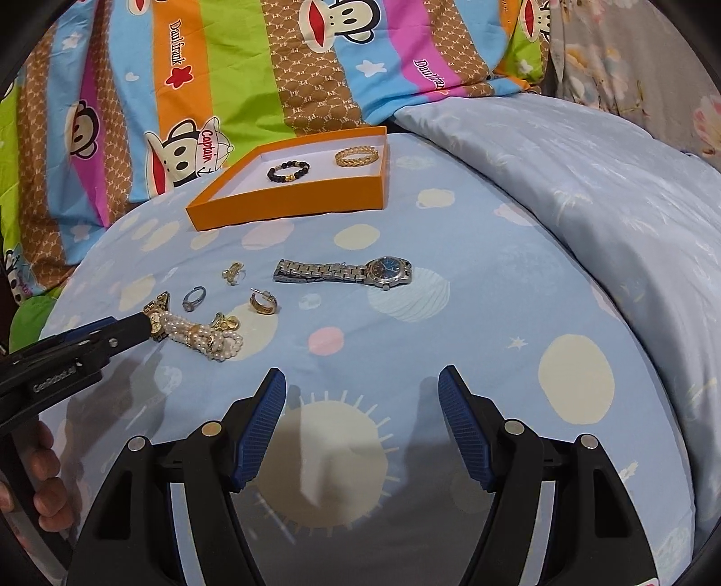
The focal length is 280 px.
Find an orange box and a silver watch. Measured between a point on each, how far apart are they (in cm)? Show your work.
Orange box: at (241, 196), depth ≈ 22.9 cm
Silver watch: at (386, 271), depth ≈ 17.2 cm
Offset across the image ≈ 15.0 cm
Depth offset = 22.9 - 17.2 = 5.7 cm
Total distance = √(offset across the image² + depth offset²) = √(15.0² + 5.7²) = 16.0 cm
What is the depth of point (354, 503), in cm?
9.4
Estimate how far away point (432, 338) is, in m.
0.142
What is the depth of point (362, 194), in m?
0.223
